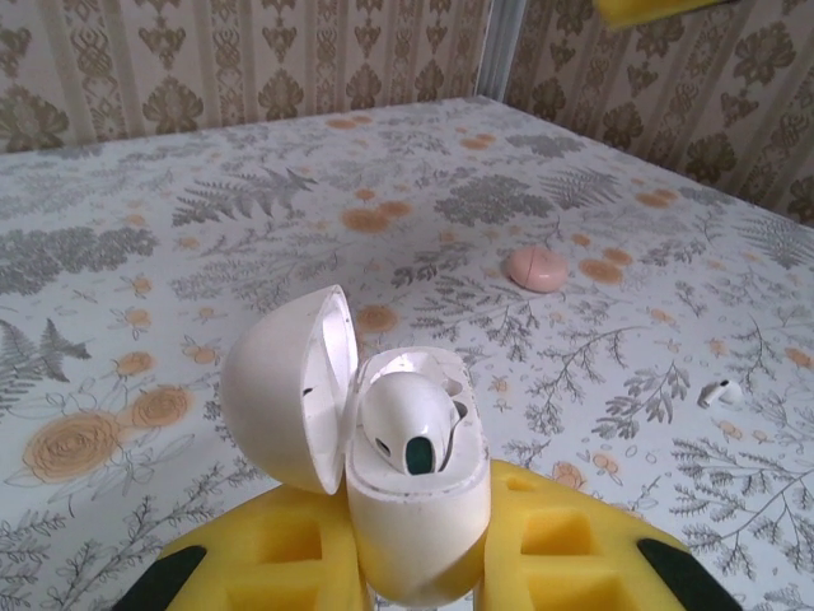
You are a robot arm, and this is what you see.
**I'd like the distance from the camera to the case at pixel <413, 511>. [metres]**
It's roughly 0.06 metres from the lens.

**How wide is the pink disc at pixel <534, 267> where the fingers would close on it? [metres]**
Just about 0.05 metres.

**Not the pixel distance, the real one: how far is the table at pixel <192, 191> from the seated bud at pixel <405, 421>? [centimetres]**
Close to 46 centimetres.

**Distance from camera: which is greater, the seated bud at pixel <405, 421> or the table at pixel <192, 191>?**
The more distant is the table.

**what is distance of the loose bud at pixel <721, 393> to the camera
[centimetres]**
The depth is 33 centimetres.

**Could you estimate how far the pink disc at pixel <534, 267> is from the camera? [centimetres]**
Roughly 40 centimetres.

